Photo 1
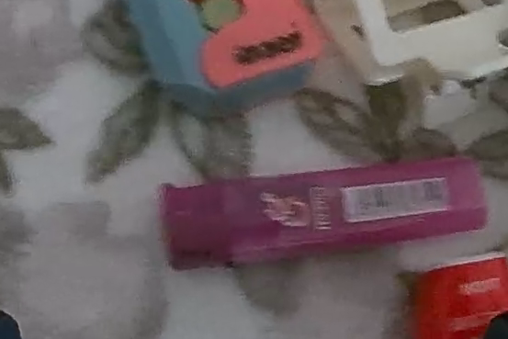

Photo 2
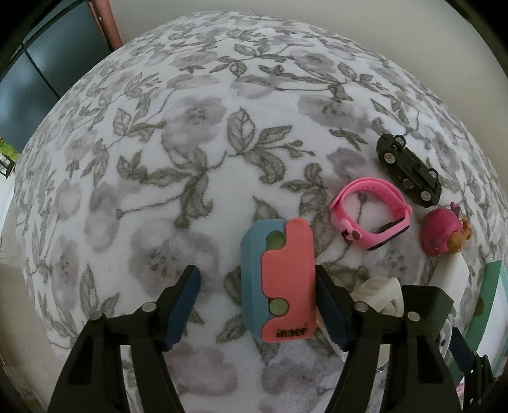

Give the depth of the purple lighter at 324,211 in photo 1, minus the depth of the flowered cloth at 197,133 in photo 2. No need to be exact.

-24 mm.

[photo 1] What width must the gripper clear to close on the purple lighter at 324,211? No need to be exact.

19 mm.

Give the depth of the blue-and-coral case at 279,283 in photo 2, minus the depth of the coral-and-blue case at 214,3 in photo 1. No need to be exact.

-38 mm.

